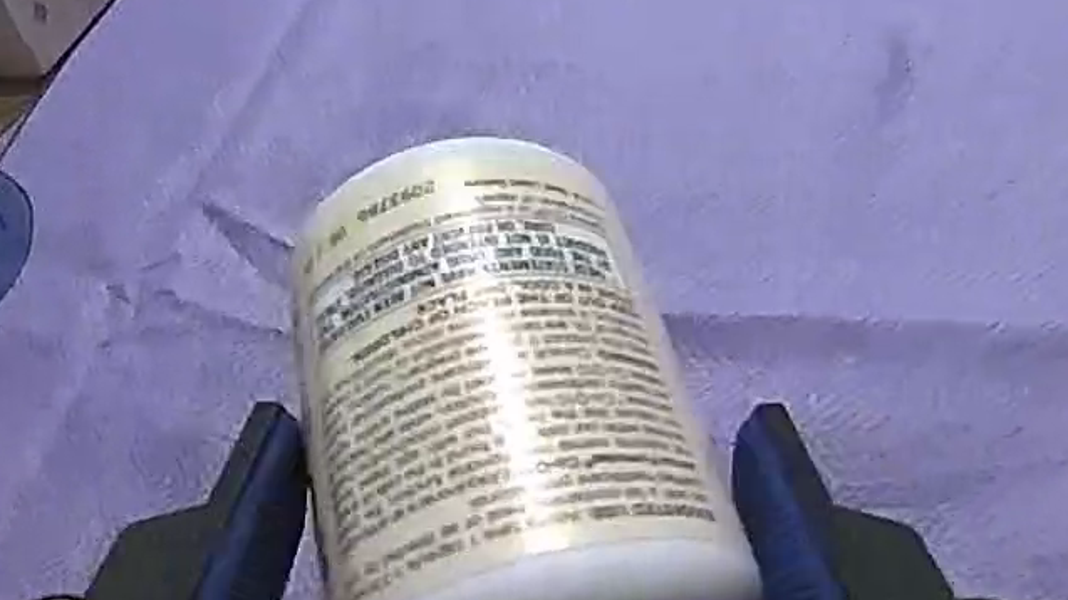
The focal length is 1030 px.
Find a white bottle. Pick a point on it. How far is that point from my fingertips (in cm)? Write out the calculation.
Where the fingertips would meet: at (522, 460), depth ≈ 12.9 cm
White bottle: at (539, 565), depth ≈ 8.5 cm
Forward = object depth - fingertip depth = 8.5 - 12.9 = -4.4 cm
Right of the fingertips ≈ 0.1 cm
Down from the fingertips ≈ -0.3 cm
Distance = √(forward² + right² + down²) = √((-4.4)² + 0.1² + (-0.3)²) = 4.4 cm
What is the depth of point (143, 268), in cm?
18.9
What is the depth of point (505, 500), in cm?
9.1
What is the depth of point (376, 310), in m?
0.113
